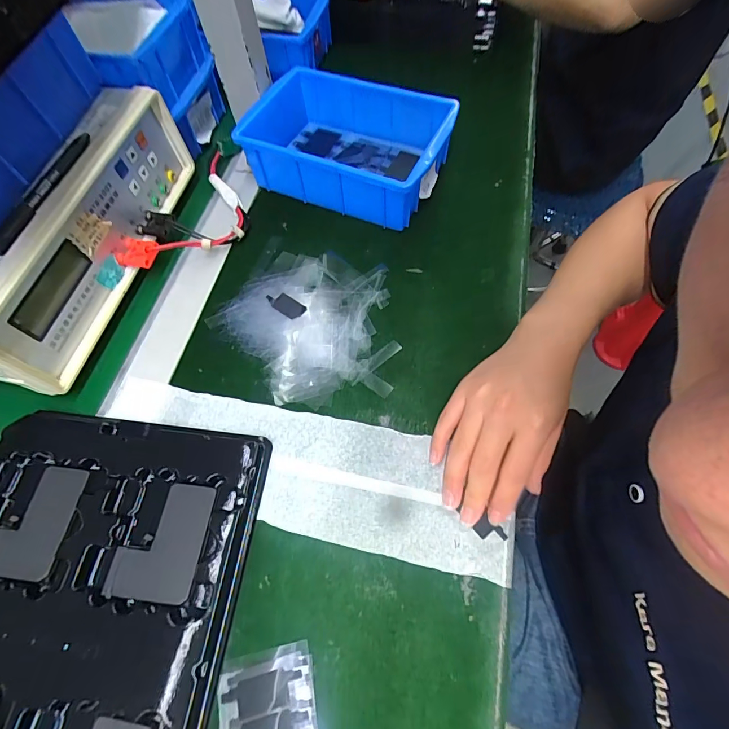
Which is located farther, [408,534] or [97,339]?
[97,339]

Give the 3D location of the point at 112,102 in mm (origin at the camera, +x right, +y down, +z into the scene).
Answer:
(-223, -231, 349)

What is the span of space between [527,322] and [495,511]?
14.7 centimetres

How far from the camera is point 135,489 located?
29.5 centimetres

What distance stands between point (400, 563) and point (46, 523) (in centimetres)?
26.0

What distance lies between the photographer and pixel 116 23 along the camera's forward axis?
41.9 centimetres

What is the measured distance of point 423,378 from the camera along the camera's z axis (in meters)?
0.336

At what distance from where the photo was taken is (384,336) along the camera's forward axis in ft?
1.168

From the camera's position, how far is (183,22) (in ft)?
1.299

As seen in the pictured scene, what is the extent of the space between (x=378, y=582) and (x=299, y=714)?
0.284 feet

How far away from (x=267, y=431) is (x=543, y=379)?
0.215 metres

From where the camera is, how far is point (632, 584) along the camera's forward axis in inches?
9.38

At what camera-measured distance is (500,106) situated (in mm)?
551

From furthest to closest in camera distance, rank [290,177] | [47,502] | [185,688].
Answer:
[290,177], [47,502], [185,688]

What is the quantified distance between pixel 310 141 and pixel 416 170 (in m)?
0.170

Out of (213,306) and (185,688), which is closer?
(185,688)

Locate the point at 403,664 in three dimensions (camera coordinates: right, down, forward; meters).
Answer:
(0.025, 0.191, 0.250)

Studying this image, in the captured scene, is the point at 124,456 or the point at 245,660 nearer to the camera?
the point at 245,660

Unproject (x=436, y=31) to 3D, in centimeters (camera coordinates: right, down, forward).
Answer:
(10.2, -46.9, 55.7)

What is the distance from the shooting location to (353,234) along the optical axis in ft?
1.359

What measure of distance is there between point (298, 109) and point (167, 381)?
1.072 feet

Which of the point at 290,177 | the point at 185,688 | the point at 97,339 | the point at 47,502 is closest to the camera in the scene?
the point at 185,688

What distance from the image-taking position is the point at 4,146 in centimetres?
29.2
